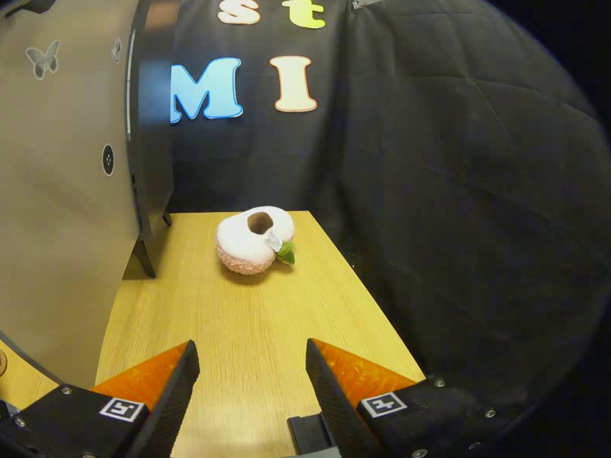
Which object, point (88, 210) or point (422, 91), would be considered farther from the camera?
point (422, 91)

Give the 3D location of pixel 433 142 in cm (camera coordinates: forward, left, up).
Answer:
(66.3, -41.9, 29.9)

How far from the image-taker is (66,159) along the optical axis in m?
0.127

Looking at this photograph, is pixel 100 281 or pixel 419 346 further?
pixel 419 346

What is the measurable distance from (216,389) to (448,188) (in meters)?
0.777

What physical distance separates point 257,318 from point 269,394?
15.8 cm

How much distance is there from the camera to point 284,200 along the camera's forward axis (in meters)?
0.945

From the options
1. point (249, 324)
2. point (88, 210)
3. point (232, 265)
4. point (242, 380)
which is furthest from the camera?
point (232, 265)

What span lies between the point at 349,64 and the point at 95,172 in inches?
41.24

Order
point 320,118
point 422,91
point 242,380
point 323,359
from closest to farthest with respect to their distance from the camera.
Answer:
point 323,359
point 242,380
point 422,91
point 320,118

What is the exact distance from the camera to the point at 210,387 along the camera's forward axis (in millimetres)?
259

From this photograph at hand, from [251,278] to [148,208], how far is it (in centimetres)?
25.8

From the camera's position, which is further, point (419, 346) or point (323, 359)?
point (419, 346)

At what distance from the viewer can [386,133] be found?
791 mm

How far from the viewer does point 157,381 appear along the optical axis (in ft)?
0.257

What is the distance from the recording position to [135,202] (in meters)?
0.341

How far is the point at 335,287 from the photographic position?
1.650ft

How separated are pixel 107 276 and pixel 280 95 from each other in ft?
2.901

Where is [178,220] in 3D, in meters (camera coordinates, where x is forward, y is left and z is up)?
(0.655, 0.365, 0.028)

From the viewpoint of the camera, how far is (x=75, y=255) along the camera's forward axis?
14.9 centimetres

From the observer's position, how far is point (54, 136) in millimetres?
102

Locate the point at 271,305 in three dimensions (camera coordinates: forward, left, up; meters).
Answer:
(0.433, 0.057, -0.159)

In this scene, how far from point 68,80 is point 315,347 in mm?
303
